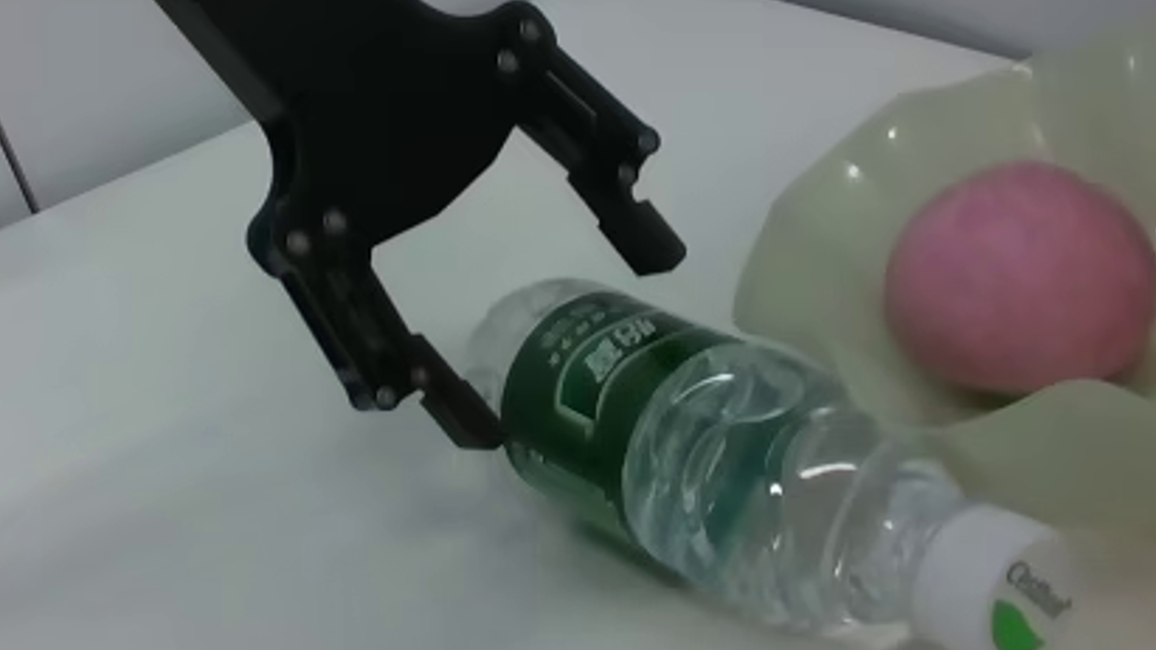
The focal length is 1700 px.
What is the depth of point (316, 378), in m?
0.594
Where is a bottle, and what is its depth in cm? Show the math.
Pixel: (687, 437)
Opposite edges: (699, 590), (832, 378)
Size in the image = sqrt((832 - 699)^2 + (590 - 378)^2) = 250 px
Real size: about 5.9 cm
Depth = focal length * real size / size in the image = 1700 * 5.9 / 250 = 40.1 cm
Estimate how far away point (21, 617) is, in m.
0.514
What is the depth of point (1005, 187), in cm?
43.5
